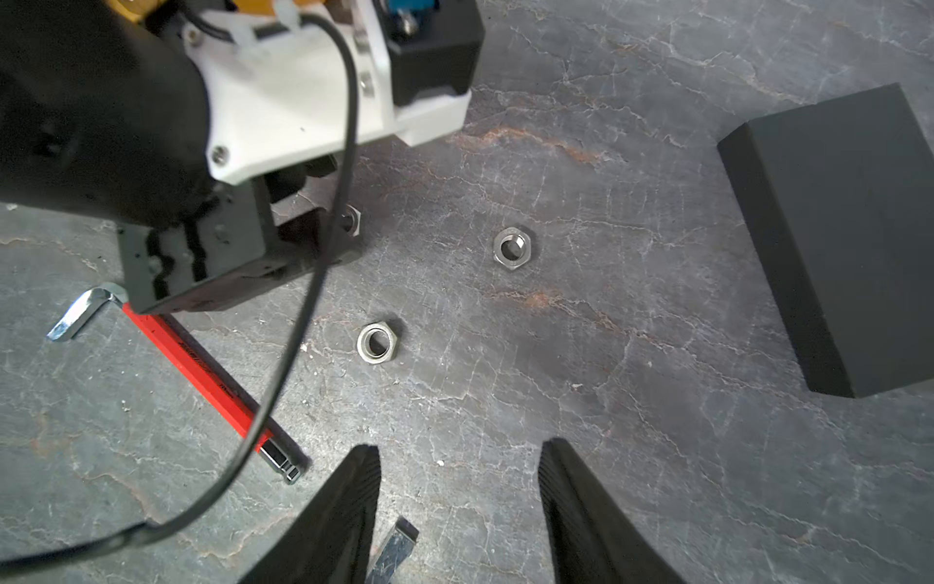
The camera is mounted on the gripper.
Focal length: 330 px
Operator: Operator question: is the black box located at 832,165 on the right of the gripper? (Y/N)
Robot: Y.
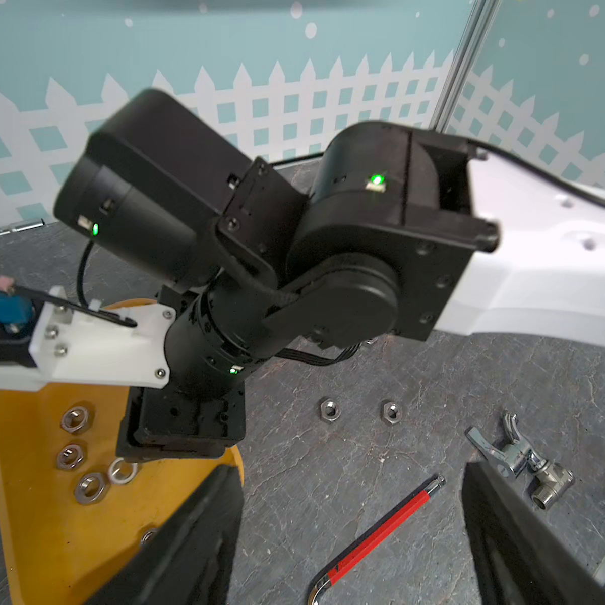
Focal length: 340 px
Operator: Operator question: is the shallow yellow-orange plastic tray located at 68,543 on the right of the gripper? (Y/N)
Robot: N.
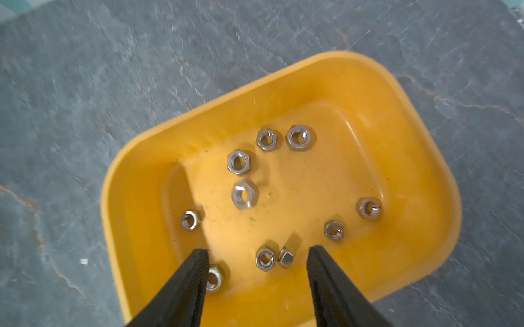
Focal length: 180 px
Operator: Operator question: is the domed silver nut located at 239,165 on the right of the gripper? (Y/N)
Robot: N.
